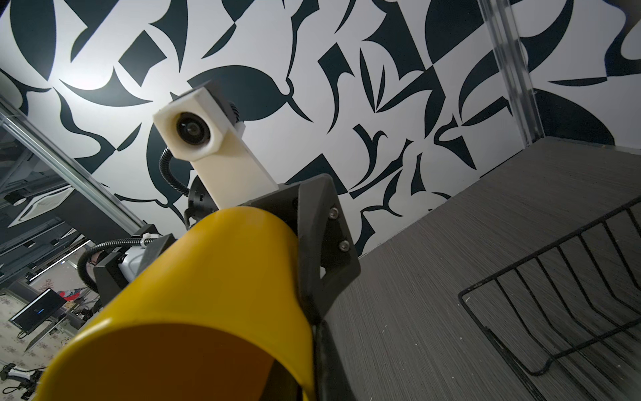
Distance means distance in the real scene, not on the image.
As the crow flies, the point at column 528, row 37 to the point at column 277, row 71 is 53.4 centimetres.
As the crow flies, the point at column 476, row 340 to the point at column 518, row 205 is 27.5 centimetres.
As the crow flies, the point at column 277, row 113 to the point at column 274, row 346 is 54.2 centimetres.
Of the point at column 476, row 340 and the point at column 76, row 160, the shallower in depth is the point at column 476, row 340.
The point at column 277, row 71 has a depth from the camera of 51.6 centimetres.
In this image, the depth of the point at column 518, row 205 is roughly 45.2 centimetres.
